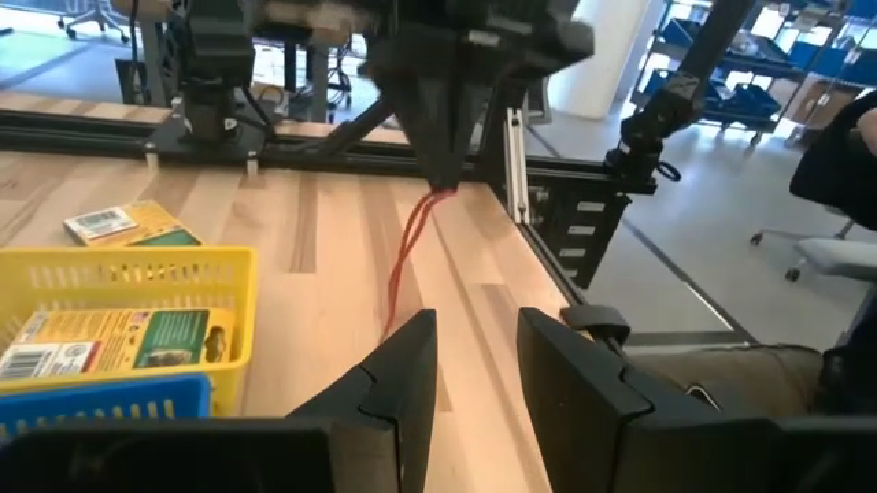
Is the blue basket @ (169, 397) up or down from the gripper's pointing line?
For pointing at the blue basket @ (169, 397), the required vertical shift in the tool frame is down.
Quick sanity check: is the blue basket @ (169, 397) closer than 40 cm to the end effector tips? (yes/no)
Yes.
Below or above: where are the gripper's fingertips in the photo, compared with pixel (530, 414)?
The gripper's fingertips appear above pixel (530, 414) in the photo.
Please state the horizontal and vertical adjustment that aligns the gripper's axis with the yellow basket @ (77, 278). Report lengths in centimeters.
Go 24.6 cm to the left and 5.9 cm down.
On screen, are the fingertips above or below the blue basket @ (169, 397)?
The fingertips appear above the blue basket @ (169, 397) in the picture.
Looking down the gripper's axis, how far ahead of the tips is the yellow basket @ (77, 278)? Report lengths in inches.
6.4 in in the pointing direction.
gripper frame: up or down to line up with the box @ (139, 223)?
In the gripper's frame, the vertical direction toward the box @ (139, 223) is down.
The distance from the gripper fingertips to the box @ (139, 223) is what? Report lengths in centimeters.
Close to 40.2 cm.
